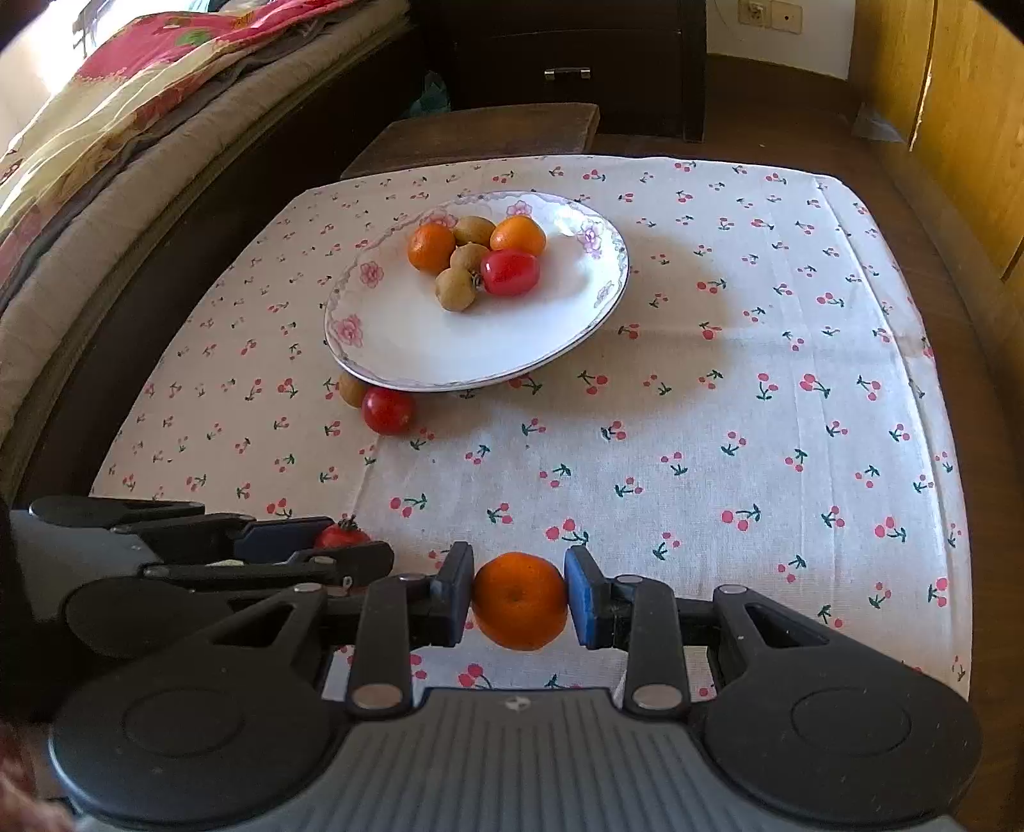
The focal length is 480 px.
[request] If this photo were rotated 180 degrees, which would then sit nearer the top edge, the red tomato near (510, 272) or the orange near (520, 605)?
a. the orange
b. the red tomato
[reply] a
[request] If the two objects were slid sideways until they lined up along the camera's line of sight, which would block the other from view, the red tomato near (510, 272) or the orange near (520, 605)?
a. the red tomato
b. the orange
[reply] b
